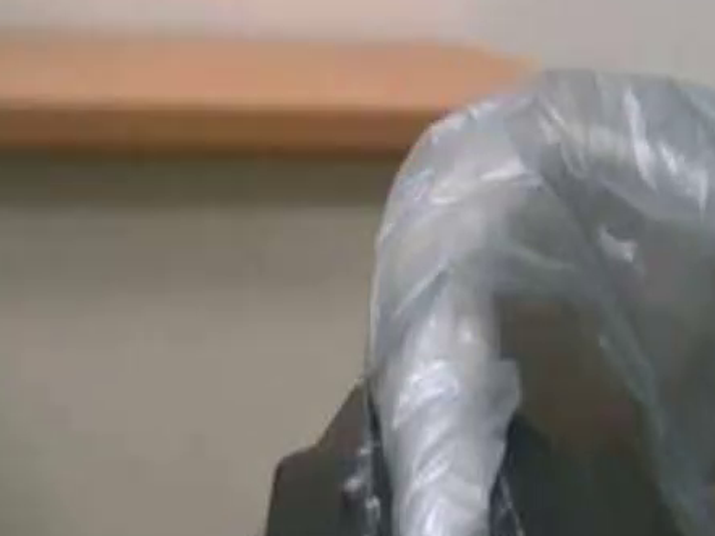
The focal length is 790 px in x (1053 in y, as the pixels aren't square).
Depth to the spot at pixel (321, 148), please. Use m. 0.329
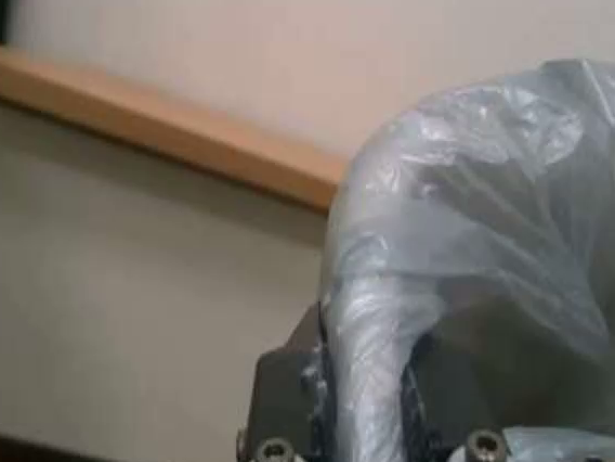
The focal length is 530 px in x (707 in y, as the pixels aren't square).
Depth to the spot at pixel (70, 338), please. Use m. 0.314
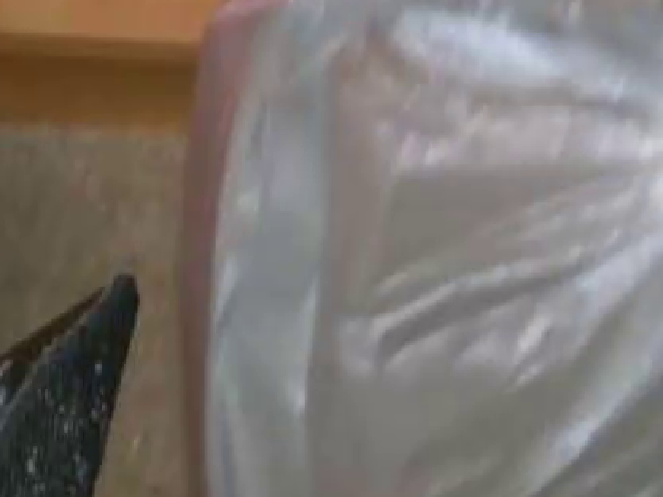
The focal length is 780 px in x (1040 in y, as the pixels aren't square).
Depth to the spot at pixel (134, 451), please. Use m. 0.393
